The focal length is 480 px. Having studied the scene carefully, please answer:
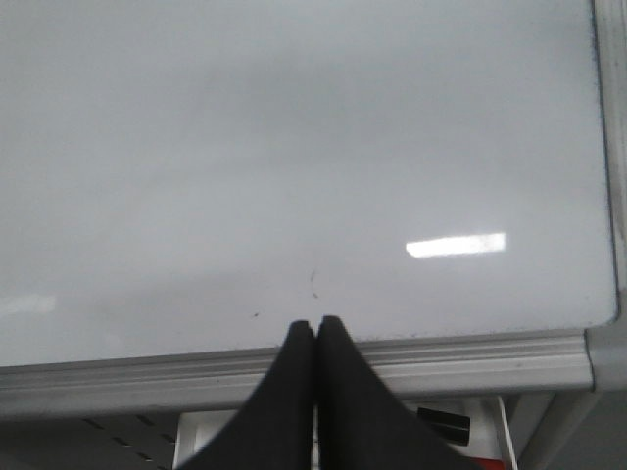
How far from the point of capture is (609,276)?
0.505 feet

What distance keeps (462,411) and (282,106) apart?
9.45 inches

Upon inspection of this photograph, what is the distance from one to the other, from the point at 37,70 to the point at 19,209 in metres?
0.051

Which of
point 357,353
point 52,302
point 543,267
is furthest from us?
point 52,302

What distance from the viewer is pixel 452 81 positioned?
16.0 cm

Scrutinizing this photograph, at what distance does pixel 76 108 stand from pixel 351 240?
0.110m

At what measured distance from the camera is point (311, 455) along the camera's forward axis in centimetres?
6.5

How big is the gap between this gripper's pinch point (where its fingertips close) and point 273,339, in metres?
0.053

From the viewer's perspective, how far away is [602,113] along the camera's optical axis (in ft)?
0.504

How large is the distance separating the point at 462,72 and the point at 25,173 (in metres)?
0.159

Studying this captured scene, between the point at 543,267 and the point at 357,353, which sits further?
the point at 543,267

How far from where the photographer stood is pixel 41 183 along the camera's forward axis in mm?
177

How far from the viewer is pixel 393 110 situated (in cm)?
16.3

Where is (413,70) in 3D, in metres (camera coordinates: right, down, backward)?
(0.032, -0.052, -0.162)

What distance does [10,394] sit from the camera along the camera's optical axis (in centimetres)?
17.6

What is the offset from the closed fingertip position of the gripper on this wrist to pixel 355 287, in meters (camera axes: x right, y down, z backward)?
(0.012, -0.010, -0.048)

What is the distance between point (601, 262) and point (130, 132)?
16.5 centimetres

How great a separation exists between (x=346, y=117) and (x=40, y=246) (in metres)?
0.121

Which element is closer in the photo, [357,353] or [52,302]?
[357,353]

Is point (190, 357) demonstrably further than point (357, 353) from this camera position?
Yes

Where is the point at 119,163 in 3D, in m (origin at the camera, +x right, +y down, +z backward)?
(-0.072, -0.022, -0.174)

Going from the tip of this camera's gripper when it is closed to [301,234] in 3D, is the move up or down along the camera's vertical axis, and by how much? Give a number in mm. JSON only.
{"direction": "up", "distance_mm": 28}

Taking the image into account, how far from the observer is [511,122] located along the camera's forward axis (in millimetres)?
158

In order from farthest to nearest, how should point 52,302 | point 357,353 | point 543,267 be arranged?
point 52,302, point 543,267, point 357,353

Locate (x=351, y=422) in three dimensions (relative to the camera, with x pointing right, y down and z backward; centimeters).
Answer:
(0.5, 2.9, -7.2)

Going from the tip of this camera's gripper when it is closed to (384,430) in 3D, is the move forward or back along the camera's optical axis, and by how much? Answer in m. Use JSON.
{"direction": "back", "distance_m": 0.048}

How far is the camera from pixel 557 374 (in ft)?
0.504
